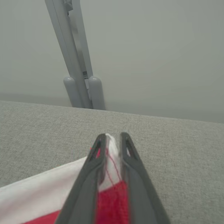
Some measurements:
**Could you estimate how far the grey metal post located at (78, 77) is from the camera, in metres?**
0.436 m from the camera.

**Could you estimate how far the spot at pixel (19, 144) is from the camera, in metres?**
0.194 m from the camera.

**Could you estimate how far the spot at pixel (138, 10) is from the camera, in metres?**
0.282 m from the camera.

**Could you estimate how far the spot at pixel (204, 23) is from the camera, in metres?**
0.267 m from the camera.

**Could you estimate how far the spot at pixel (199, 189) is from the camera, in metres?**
0.147 m from the camera.

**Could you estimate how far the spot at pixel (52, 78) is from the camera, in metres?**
0.447 m from the camera.

